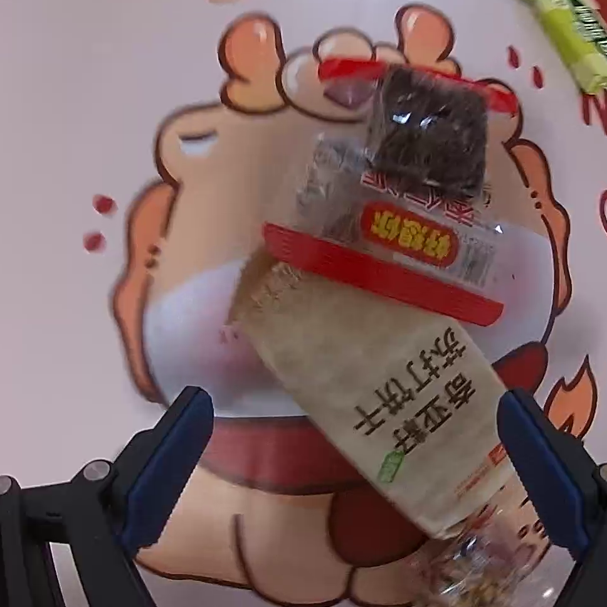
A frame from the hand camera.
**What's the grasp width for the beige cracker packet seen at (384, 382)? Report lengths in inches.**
2.1

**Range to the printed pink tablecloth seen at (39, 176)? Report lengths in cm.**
11.5

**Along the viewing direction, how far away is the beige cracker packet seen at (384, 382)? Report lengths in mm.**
118

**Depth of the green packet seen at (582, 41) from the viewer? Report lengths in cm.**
13.4

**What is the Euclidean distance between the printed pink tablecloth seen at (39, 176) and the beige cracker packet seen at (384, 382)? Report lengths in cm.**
15.8

